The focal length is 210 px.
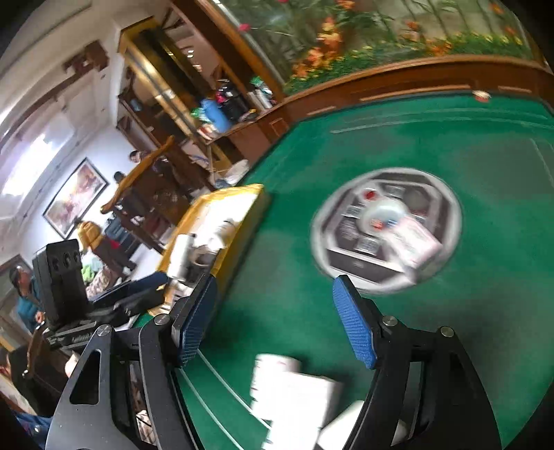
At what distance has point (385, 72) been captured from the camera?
31.37 inches

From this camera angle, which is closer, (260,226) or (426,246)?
(426,246)

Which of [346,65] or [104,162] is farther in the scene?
[104,162]

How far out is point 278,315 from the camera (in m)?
0.222

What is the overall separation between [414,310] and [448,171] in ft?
0.652

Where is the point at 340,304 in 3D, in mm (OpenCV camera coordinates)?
(34, 40, 102)

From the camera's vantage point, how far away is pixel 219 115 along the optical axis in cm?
184.0

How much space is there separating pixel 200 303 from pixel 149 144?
484.4 cm

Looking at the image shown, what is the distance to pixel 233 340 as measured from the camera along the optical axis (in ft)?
0.751

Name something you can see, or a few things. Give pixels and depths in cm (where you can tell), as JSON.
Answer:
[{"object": "small white box", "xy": [416, 242], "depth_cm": 18.7}, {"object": "round control panel", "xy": [384, 228], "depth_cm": 22.3}, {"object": "green table", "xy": [485, 156]}]

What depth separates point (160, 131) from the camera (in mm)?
3473

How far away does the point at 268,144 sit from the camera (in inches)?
67.17

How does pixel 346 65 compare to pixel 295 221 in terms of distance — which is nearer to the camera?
pixel 295 221

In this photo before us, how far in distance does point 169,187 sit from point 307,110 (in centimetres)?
109.9

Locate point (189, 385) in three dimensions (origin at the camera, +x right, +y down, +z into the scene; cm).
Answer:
(-11.2, 21.0, 20.7)

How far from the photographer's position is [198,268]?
0.328 metres

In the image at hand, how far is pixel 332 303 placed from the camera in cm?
19.9

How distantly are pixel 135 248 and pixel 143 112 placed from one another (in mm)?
2788
